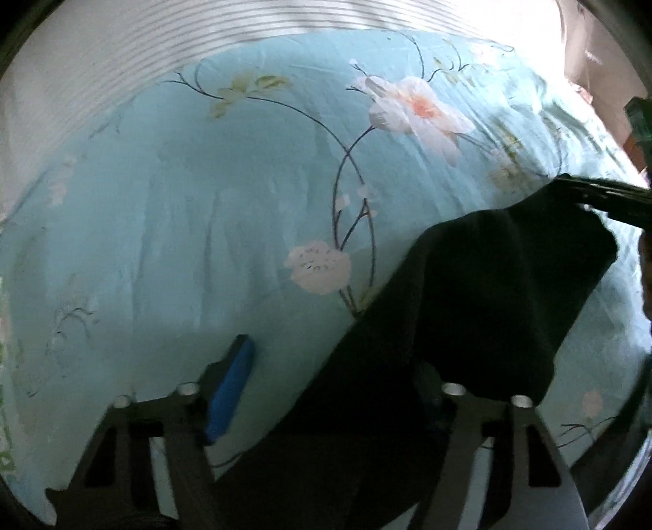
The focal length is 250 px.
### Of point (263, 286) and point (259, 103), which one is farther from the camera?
point (259, 103)

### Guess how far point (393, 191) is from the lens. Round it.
16 cm

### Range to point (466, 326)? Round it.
13 cm

